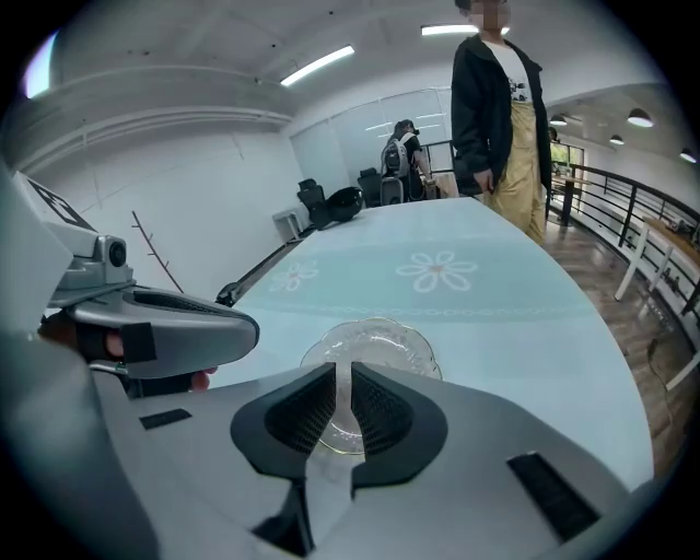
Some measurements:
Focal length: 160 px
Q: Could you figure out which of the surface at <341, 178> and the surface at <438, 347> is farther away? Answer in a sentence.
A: Of the surface at <341, 178> and the surface at <438, 347>, the one sitting further away is the surface at <341, 178>.
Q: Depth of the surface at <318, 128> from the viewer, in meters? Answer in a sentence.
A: The photo places the surface at <318, 128> at a depth of 2.48 metres.
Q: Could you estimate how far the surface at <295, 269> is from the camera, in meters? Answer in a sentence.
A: In camera coordinates, the surface at <295, 269> has a depth of 0.48 metres.
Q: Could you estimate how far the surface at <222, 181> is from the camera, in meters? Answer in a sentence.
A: The distance between the lens and the surface at <222, 181> is 2.00 metres.
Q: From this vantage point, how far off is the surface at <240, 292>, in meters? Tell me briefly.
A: The depth at the surface at <240, 292> is 2.23 metres.
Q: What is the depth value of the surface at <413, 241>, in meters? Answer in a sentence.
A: The camera is separated from the surface at <413, 241> by 0.42 metres.
